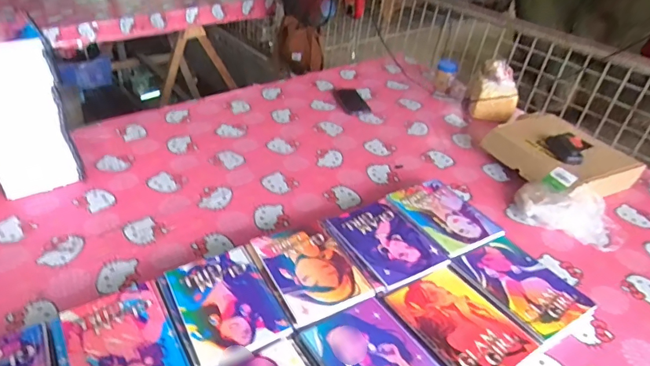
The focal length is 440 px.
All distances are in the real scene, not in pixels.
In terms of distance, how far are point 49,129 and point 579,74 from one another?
1.441 metres

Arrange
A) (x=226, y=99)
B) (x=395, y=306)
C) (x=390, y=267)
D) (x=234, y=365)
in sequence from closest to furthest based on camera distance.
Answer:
(x=234, y=365), (x=395, y=306), (x=390, y=267), (x=226, y=99)

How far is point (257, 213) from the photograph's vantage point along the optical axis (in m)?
0.960

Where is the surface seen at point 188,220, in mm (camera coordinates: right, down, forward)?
(-290, 80, 922)

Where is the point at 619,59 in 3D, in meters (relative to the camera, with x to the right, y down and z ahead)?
(0.783, -0.328, 1.256)

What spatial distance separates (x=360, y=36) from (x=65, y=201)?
1.590 m

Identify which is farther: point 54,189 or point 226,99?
point 226,99

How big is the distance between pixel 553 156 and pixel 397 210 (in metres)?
0.442

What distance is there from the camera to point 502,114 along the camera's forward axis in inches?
54.21

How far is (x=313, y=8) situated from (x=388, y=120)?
1.005m

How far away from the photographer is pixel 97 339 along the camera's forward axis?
632 mm

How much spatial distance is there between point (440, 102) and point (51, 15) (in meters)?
1.869

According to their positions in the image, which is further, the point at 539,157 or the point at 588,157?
the point at 588,157

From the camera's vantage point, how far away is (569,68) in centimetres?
140.5

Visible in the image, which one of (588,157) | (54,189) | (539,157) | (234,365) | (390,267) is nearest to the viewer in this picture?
(234,365)

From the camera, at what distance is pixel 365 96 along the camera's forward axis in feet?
4.894

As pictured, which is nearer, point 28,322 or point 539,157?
point 28,322

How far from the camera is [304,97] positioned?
1.459 meters

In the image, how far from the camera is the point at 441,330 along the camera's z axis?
716 mm

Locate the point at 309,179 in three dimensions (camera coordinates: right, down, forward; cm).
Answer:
(-3.8, -0.9, 108.4)

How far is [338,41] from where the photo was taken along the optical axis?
7.292 feet

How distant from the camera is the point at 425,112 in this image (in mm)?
1447

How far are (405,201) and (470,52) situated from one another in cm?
94.6
